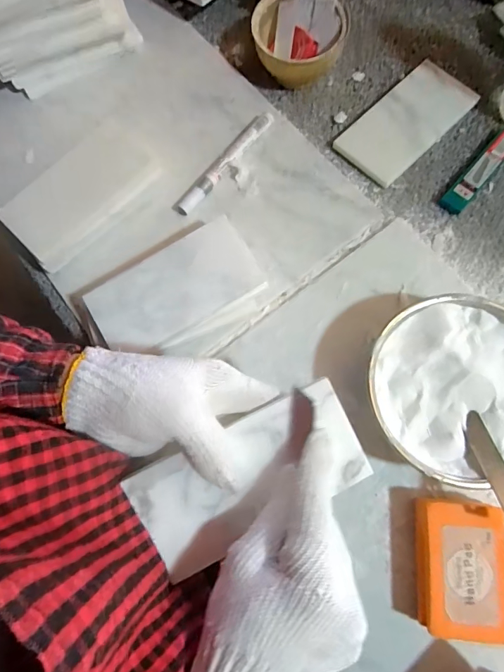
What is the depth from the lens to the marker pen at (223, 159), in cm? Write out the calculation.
Edges: (269, 113), (178, 213)
Physical span across the view ~ 14.1 cm
Span in pixels = sqrt((269 - 178)**2 + (213 - 113)**2) = 135 px
Focal length ~ 420 px
Distance from the camera = focal length * physical span / span in pixels = 420 * 14.1 / 135 = 43.9 cm
